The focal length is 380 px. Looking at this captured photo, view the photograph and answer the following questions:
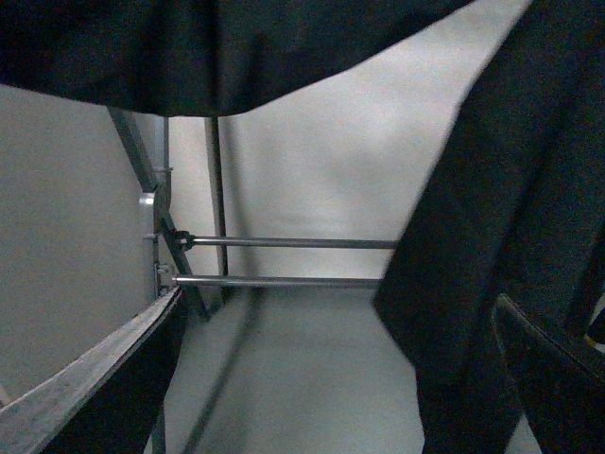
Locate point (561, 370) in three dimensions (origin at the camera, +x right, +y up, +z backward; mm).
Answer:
(52, -27, -74)

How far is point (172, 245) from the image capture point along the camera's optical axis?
3.409ft

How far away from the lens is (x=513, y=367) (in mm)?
89

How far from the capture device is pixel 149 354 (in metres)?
0.077

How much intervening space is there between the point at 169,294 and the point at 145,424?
28 mm

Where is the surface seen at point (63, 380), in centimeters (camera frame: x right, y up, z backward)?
(-4.1, -2.5, -6.4)

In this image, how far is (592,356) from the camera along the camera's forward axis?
0.240ft

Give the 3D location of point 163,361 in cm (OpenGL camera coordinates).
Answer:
(-3.1, -2.9, -8.4)

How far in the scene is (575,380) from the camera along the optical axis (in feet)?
0.235

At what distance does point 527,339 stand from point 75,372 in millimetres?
92

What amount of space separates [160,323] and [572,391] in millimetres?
84

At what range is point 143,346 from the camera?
7.5 cm

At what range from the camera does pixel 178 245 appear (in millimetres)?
1049

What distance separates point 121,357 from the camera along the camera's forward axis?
0.069 metres

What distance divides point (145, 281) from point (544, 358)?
3.075ft

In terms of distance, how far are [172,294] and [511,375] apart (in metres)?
0.084

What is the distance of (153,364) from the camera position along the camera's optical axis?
79 mm
